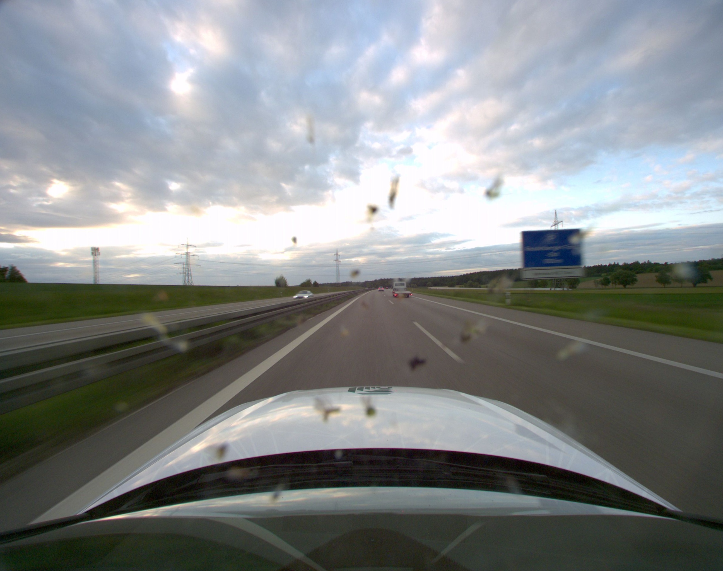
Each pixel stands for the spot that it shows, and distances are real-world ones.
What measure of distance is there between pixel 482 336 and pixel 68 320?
78.6ft

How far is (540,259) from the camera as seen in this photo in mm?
18014

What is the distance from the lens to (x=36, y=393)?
2.82 m

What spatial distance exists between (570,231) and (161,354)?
22.0 m

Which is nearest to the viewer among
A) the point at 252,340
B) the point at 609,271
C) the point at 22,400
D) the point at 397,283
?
the point at 22,400

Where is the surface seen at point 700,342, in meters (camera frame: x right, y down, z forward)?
(8.31, 1.44, 6.72)

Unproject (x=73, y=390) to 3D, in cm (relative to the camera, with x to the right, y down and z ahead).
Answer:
(-341, 122, 315)

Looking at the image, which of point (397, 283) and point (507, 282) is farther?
point (397, 283)

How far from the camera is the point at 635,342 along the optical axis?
22.6 ft

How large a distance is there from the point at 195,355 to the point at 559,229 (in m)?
21.1

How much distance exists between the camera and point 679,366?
4907 mm

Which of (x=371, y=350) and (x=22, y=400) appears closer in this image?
(x=22, y=400)

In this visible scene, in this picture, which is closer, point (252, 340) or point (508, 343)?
point (508, 343)

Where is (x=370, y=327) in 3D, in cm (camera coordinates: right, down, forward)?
(16, 161, 1015)

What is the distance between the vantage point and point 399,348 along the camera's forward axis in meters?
6.60

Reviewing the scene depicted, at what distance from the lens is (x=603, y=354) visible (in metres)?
5.73

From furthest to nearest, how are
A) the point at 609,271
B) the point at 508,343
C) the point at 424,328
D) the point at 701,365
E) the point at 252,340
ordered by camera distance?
the point at 609,271
the point at 424,328
the point at 252,340
the point at 508,343
the point at 701,365

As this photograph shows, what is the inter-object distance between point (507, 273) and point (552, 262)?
2861 mm

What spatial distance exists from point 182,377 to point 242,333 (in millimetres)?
3543

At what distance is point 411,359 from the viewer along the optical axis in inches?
220

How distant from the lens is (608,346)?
6533 millimetres

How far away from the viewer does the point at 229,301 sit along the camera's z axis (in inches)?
1537

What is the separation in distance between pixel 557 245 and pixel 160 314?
29665mm
